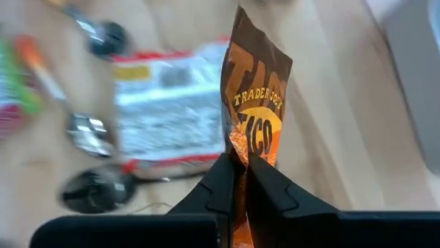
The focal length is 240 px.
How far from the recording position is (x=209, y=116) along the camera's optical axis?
21.1 cm

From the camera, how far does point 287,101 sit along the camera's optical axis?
0.241m

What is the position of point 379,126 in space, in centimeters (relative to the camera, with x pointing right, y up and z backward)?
(15.6, -0.2, -23.3)

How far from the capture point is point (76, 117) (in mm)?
241

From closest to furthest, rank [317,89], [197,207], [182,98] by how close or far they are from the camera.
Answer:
[197,207], [182,98], [317,89]

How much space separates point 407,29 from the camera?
0.208 m

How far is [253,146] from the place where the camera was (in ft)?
0.358

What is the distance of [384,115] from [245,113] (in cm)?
19.8

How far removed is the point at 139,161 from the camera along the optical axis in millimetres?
217

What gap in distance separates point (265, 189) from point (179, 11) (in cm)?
24.0

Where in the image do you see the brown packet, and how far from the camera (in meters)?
(242, 147), 0.095 meters

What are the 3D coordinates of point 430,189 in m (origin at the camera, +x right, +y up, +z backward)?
(0.198, -0.061, -0.224)

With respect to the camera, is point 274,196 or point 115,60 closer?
point 274,196

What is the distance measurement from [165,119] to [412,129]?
0.236 meters

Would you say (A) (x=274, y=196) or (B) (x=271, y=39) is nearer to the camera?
(A) (x=274, y=196)

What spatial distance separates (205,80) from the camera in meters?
0.212

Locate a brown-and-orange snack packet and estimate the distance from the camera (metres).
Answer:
[254,97], 0.111 metres

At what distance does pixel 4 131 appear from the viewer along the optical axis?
0.234 meters

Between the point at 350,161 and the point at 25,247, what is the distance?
0.334 metres
